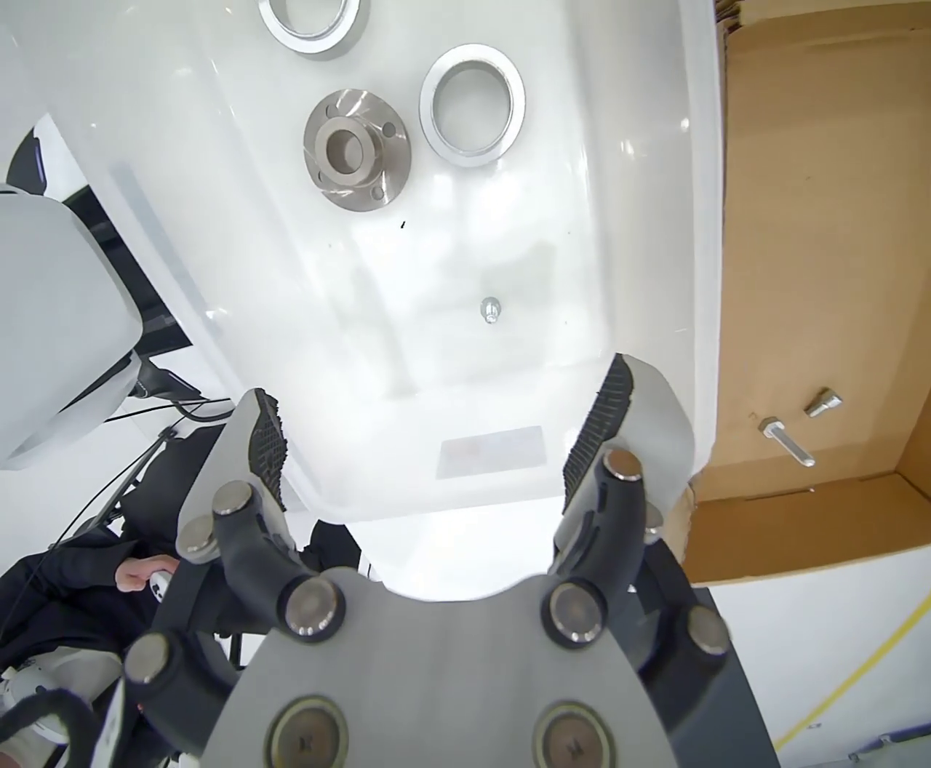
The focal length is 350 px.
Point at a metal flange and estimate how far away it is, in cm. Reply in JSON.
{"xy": [356, 148], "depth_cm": 16.7}
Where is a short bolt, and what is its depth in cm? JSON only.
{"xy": [822, 402], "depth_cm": 21.6}
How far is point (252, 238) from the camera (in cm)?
21.6
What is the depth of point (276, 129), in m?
0.183
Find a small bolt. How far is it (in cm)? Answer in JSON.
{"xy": [492, 310], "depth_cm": 21.3}
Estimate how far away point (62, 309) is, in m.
0.251
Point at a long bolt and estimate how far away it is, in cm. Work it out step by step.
Pixel: (785, 441)
Opposite edges: (763, 419), (811, 467)
Apparent size = √((811 − 763)² + (467 − 419)²) = 68 px
Real size ≈ 4.3 cm
Depth = focal length × real size ÷ apparent size = 350 × 4.3 ÷ 68 = 22.1 cm
